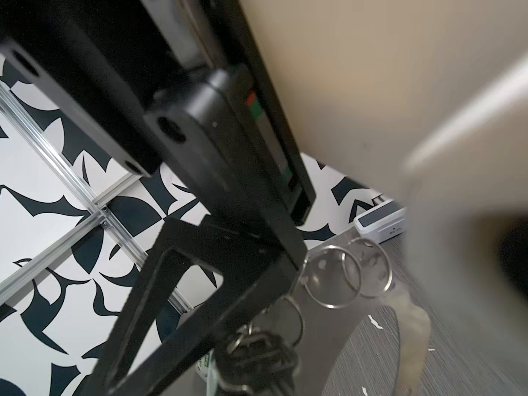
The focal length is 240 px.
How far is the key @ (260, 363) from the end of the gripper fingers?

Around 2.0 centimeters.

